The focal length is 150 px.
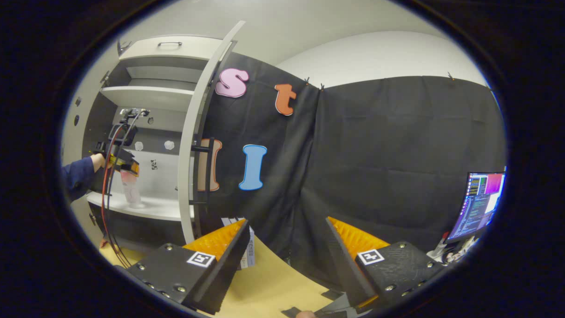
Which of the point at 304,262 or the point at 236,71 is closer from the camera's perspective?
the point at 236,71

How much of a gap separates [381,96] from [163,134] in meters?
1.18

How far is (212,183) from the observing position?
0.77 m

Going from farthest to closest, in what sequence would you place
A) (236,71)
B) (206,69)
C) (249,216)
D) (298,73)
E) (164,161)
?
(298,73) → (249,216) → (236,71) → (164,161) → (206,69)

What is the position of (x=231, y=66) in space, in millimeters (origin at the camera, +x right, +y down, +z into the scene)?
(-320, -648, 711)

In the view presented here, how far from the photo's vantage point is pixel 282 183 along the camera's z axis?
0.95m

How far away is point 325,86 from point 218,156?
3.374ft

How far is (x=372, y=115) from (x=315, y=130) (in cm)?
40.2

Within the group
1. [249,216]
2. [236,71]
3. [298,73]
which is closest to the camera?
[236,71]

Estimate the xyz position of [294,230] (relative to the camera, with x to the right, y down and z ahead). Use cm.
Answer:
(9.6, 66.6, 109.5)

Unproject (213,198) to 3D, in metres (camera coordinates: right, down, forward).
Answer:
(-0.406, 0.260, 0.775)

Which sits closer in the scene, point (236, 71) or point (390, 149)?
point (390, 149)

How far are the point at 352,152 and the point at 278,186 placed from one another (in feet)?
1.70

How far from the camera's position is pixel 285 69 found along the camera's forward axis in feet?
5.10

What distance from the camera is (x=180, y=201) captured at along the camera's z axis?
0.33 meters

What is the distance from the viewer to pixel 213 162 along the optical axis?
0.76 metres

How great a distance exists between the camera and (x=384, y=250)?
60 mm

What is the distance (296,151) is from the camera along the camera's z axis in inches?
37.50

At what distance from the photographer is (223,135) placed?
76.1 cm

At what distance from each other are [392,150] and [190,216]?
0.89 meters

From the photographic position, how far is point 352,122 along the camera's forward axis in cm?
78.4

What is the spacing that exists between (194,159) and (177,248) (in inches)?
14.02
